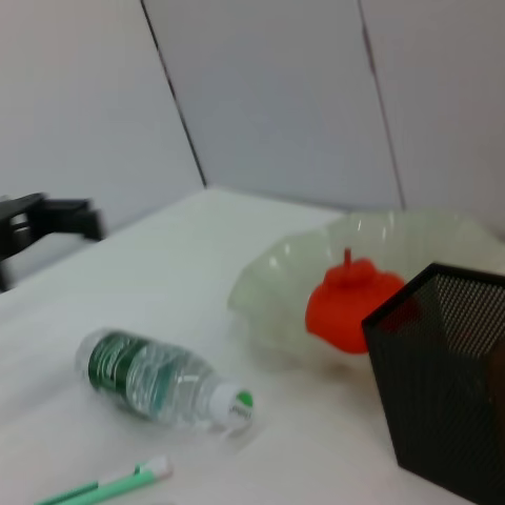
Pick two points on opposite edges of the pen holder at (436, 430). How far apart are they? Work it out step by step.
True size: about 12.8 cm
Edges: (433, 264), (433, 482)
Apparent size = 482 - 264 = 218 px
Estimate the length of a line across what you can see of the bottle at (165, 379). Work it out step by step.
True size: about 6.0 cm
Edges: (154, 420), (175, 346)
Apparent size = sqrt((175 - 154)^2 + (420 - 346)^2) = 77 px
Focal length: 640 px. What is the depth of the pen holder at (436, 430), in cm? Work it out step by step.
Distance = focal length * true size / apparent size = 640 * 12.8 / 218 = 37.6 cm
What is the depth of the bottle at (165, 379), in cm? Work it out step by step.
Distance = focal length * true size / apparent size = 640 * 6.0 / 77 = 49.9 cm
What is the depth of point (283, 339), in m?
0.517
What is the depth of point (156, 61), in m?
0.962
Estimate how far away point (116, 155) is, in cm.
97.1
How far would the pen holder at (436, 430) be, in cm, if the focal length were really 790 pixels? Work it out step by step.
Distance = focal length * true size / apparent size = 790 * 12.8 / 218 = 46.4 cm
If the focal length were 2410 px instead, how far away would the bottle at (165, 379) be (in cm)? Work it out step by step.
Distance = focal length * true size / apparent size = 2410 * 6.0 / 77 = 187.8 cm
